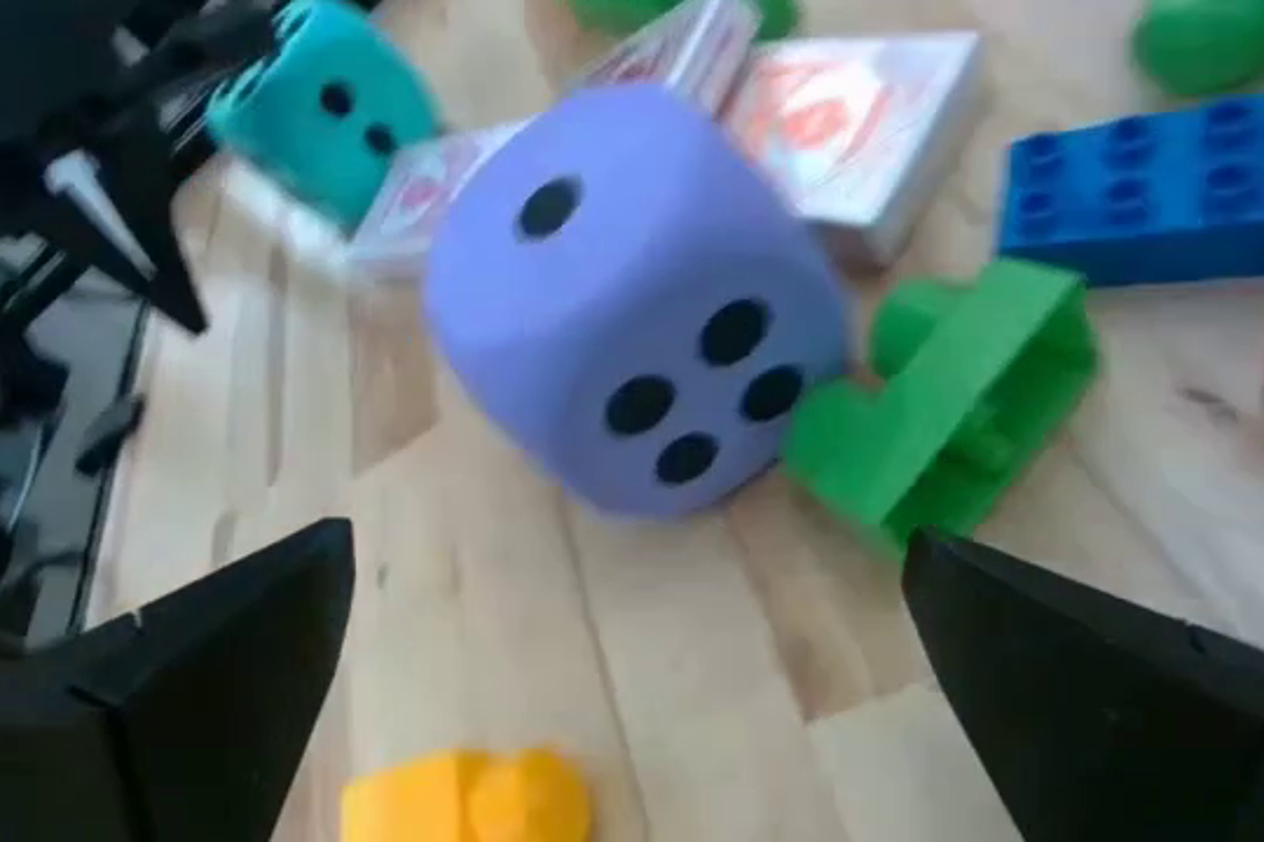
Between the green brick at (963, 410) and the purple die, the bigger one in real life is the purple die.
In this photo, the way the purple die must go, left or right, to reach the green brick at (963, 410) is right.
